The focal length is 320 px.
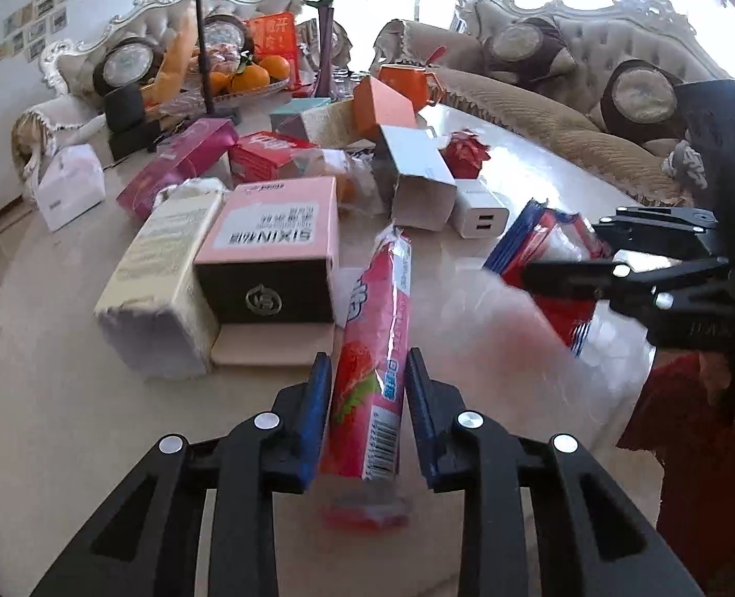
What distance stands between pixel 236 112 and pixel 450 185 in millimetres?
432

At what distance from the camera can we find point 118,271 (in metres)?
0.120

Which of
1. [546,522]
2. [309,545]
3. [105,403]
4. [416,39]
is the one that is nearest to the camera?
[546,522]

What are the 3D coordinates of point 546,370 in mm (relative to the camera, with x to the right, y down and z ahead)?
(94, 38, 146)

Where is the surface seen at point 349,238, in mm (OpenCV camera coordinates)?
(-12, -42, 218)

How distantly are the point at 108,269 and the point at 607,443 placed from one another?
1.147 ft

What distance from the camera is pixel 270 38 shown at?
53.5 centimetres

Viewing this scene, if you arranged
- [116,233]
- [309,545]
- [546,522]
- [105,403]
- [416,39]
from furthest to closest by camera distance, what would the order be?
[416,39] > [116,233] > [105,403] > [309,545] > [546,522]

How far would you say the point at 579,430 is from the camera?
0.121m

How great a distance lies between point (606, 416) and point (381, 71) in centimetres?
53.3

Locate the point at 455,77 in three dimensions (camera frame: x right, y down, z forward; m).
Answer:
(0.335, -0.824, 0.956)

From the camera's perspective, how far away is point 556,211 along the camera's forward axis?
139mm

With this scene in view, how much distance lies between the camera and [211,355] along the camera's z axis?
14.1cm

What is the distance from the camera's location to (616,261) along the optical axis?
10.5 centimetres

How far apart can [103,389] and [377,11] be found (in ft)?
10.854

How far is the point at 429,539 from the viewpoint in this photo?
9.4cm

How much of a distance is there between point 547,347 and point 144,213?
30.9 centimetres

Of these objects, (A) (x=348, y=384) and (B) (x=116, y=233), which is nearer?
(A) (x=348, y=384)

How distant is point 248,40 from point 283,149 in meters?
1.721

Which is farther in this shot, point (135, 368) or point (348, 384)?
point (135, 368)

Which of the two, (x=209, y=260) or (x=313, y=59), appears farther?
(x=313, y=59)

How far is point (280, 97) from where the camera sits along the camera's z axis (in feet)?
1.904

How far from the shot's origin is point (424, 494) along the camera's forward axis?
0.352 feet
